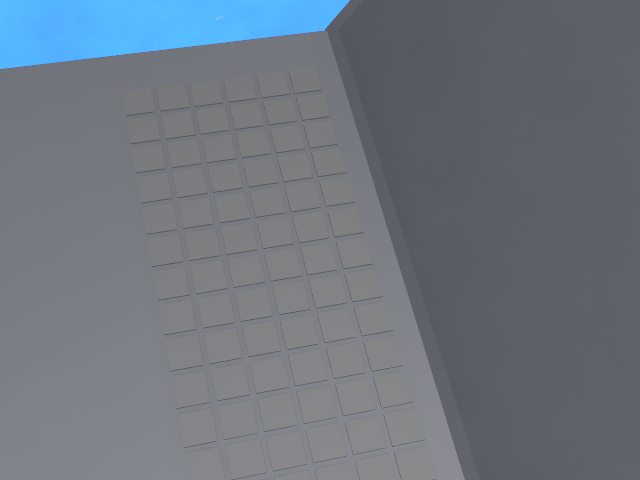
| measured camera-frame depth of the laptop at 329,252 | 49.6 cm |
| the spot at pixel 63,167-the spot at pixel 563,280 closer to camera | the spot at pixel 563,280 |
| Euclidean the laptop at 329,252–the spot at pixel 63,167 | 14.8 cm |
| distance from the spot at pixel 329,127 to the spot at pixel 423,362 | 14.5 cm |
